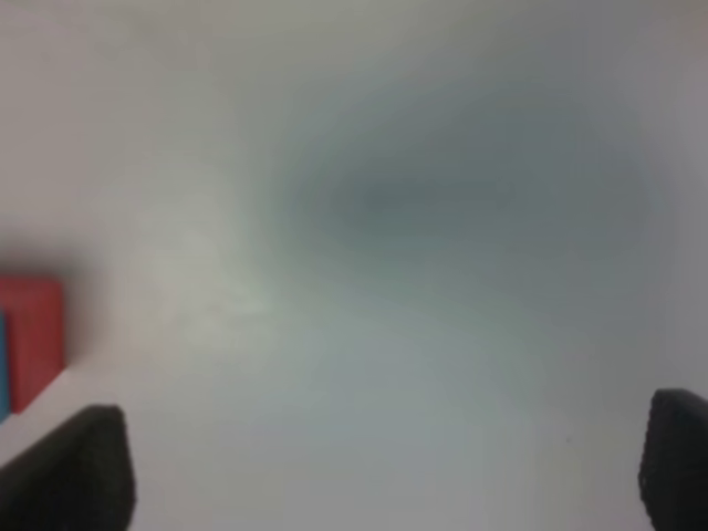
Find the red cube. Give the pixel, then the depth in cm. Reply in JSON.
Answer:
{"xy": [32, 333], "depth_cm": 23.9}

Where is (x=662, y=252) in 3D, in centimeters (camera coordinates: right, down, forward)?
(12.2, -0.5, 27.2)

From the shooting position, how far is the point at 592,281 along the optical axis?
0.895 ft

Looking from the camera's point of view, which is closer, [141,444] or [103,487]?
[103,487]

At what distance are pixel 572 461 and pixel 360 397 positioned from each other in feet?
0.308

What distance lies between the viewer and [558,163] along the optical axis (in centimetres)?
26.4

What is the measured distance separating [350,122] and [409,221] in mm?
45

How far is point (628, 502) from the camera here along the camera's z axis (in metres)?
0.289

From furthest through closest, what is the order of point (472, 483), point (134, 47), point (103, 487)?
point (472, 483) → point (134, 47) → point (103, 487)

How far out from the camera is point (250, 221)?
0.262m

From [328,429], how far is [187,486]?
2.45 inches

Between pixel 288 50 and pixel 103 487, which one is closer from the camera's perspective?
pixel 103 487

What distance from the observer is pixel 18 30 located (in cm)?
24.6

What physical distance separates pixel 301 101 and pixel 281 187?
33 mm

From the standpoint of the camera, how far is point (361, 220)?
0.264m

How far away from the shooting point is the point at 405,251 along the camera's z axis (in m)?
0.267

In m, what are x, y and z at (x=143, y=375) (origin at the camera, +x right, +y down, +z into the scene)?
(-0.085, 0.044, 0.271)

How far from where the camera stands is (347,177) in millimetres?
261
